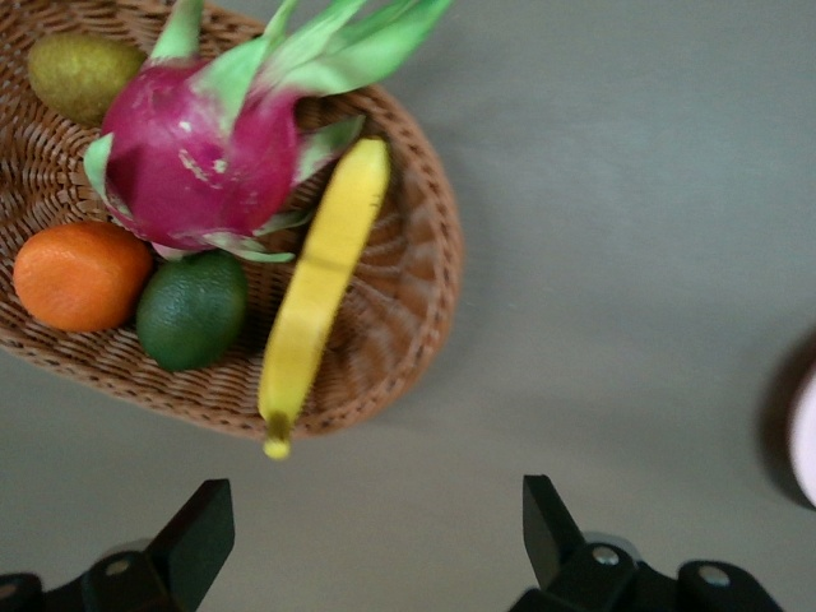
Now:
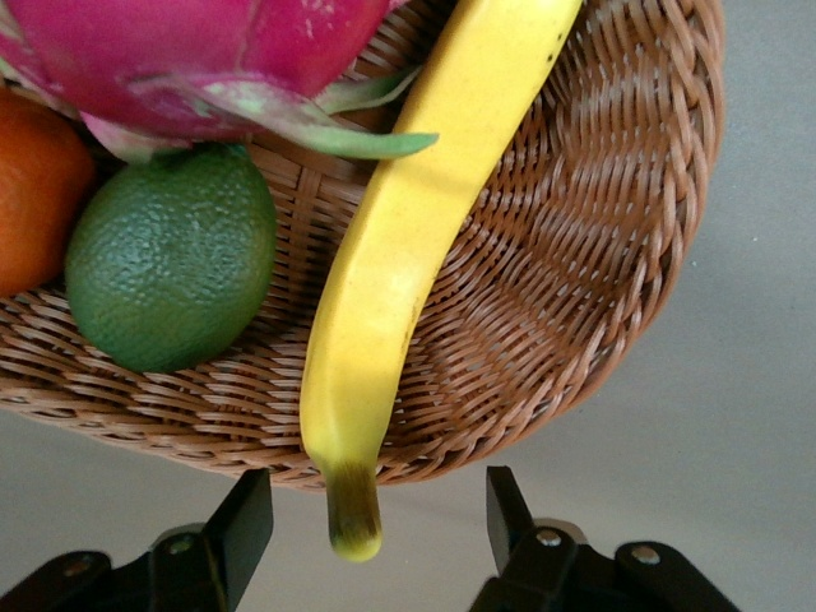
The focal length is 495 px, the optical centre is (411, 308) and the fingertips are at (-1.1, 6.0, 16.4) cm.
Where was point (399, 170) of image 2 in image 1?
[306, 260]
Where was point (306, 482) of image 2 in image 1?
[260, 434]
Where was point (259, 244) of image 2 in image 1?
[235, 299]
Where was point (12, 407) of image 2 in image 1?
[102, 389]
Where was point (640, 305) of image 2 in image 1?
[435, 326]
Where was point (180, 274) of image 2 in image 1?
[194, 315]
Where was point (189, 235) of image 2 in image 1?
[198, 295]
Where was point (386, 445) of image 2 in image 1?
[307, 411]
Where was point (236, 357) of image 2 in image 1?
[227, 365]
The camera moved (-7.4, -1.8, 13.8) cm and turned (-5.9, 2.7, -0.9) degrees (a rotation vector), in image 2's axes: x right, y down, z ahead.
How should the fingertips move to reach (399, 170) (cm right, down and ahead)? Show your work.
In image 1: (306, 260)
Lens distortion: small
With the camera's turn undone = (306, 260) rotated by (5.9, -2.7, 0.9) degrees = (281, 205)
Shift in x = 281 − 399 = -118 px
Pixels from centre = 281 − 411 = -130 px
Depth = (focal length × move right − pixels from centre × move ahead) / shift = (495 × (-7.4) − (-130) × 13.8) / (-118) = (-3663 − (-1794)) / (-118) = -1869 / (-118) = 15.8 cm
Right of the camera = (x − centre x) × depth / focal length = (399 − 411) × 15.8 / 495 = -0.4 cm
Down from the camera = (y − centre y) × depth / focal length = (170 − 308) × 15.8 / 495 = -4.4 cm
Offset = (right, down, depth) − fingertips = (-0.4, -4.4, 15.8) − (-1.1, 6.0, 16.4) = (0.7, -10.4, -0.6) cm
Between the fingers? no
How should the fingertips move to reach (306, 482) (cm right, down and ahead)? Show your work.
In image 1: (260, 434)
Lens distortion: small
With the camera's turn undone = (260, 434) rotated by (5.9, -2.7, 0.9) degrees = (236, 380)
Shift in y = 380 − 482 = -102 px
Pixels from centre = 380 − 308 = 72 px
Depth = (focal length × move down − pixels from centre × move ahead) / shift = (495 × (-1.8) − 72 × 13.8) / (-102) = (-891 − 993.6) / (-102) = -1884.6 / (-102) = 18.5 cm
Right of the camera = (x − centre x) × depth / focal length = (306 − 411) × 18.5 / 495 = -3.9 cm
Down from the camera = (y − centre y) × depth / focal length = (482 − 308) × 18.5 / 495 = 6.5 cm
Offset = (right, down, depth) − fingertips = (-3.9, 6.5, 18.5) − (-1.1, 6.0, 16.4) = (-2.8, 0.5, 2.1) cm
Between the fingers? no
